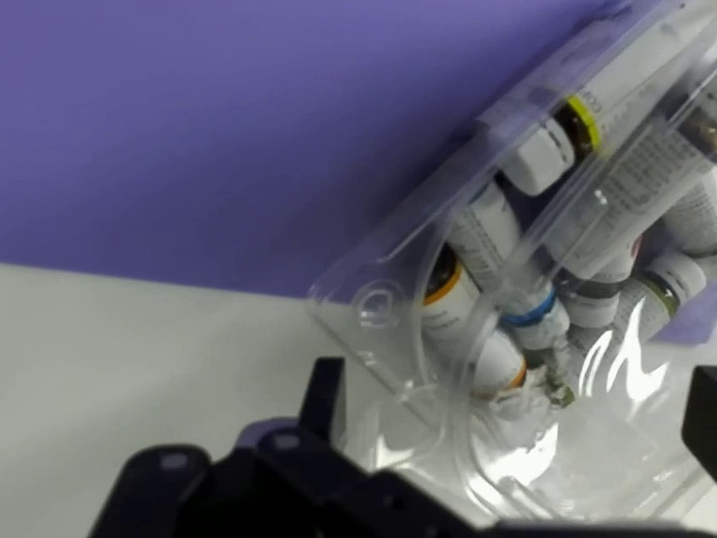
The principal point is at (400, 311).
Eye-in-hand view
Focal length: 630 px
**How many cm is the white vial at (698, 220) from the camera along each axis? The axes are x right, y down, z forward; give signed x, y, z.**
11.3, -3.5, 24.0

